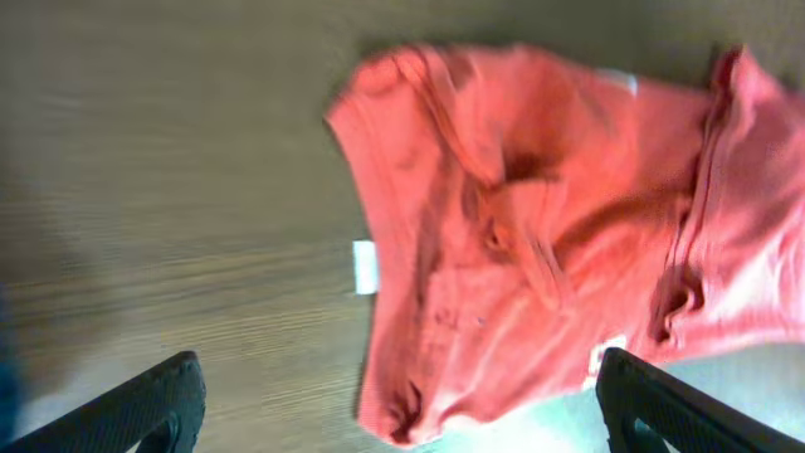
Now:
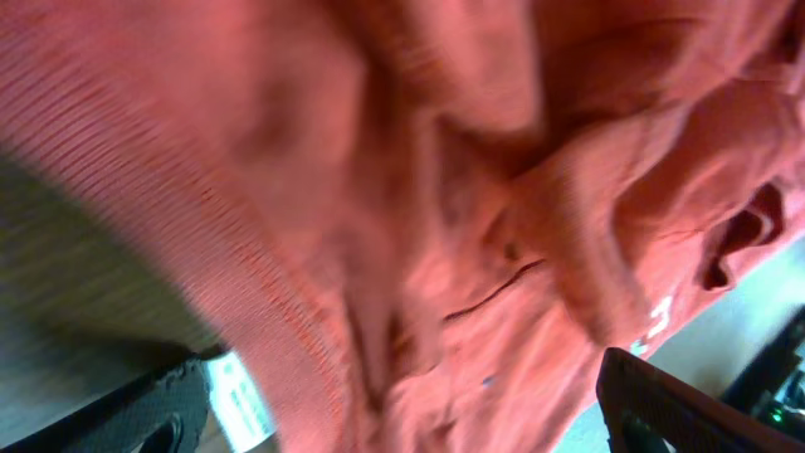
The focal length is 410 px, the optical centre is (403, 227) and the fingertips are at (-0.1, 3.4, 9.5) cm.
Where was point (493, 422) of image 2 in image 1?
[481, 349]
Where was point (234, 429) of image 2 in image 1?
[361, 278]
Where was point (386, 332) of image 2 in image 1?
[432, 258]
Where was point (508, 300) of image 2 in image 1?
[495, 273]
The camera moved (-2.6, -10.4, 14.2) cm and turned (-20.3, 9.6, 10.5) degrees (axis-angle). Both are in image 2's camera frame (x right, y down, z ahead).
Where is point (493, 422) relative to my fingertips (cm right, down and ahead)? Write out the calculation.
In image 1: (481, 349)
Lens distortion: small
With the camera's turn undone = (481, 349) rotated by (20.3, -9.6, -10.5) degrees = (416, 191)
Parallax in y = 191 - 422 = -231 px
Pixels from centre = 191 - 227 = -36 px
Depth = (focal length * move down - pixels from centre * move ahead) / parallax = (410 * (-10.4) - (-36) * 14.2) / (-231) = (-4264 - (-511.2)) / (-231) = -3752.8 / (-231) = 16.2 cm
Right of the camera = (x - centre x) * depth / focal length = (493 - 403) * 16.2 / 410 = 3.6 cm
Down from the camera = (y - centre y) * depth / focal length = (422 - 227) * 16.2 / 410 = 7.7 cm
Offset = (right, down, depth) - fingertips = (3.6, 7.7, 16.2) - (-0.1, 3.4, 9.5) = (3.7, 4.3, 6.7) cm
Between the fingers? no
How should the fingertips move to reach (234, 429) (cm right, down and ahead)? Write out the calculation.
In image 1: (361, 278)
Lens distortion: small
With the camera's turn undone = (361, 278) rotated by (20.3, -9.6, -10.5) degrees = (285, 144)
Parallax in y = 144 - 429 = -285 px
Pixels from centre = 144 - 227 = -83 px
Depth = (focal length * move down - pixels from centre * move ahead) / parallax = (410 * (-10.4) - (-83) * 14.2) / (-285) = (-4264 - (-1178.6)) / (-285) = -3085.4 / (-285) = 10.8 cm
Right of the camera = (x - centre x) * depth / focal length = (234 - 403) * 10.8 / 410 = -4.5 cm
Down from the camera = (y - centre y) * depth / focal length = (429 - 227) * 10.8 / 410 = 5.3 cm
Offset = (right, down, depth) - fingertips = (-4.5, 5.3, 10.8) - (-0.1, 3.4, 9.5) = (-4.4, 1.9, 1.3) cm
Between the fingers? no
